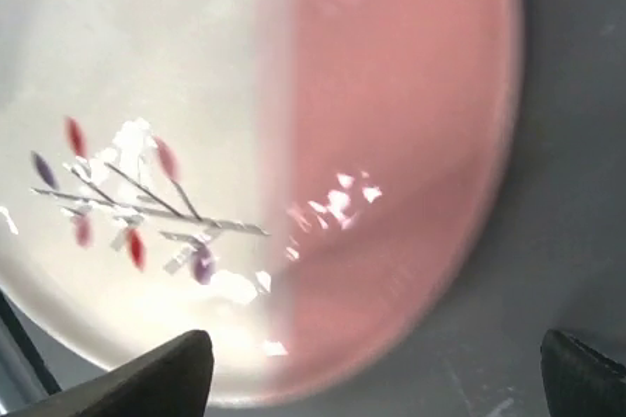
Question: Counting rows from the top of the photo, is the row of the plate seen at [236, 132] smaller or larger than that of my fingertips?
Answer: smaller

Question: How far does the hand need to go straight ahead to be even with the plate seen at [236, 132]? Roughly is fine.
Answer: 0.05m

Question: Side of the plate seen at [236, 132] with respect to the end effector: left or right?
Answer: left

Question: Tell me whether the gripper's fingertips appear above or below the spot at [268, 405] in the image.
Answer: above

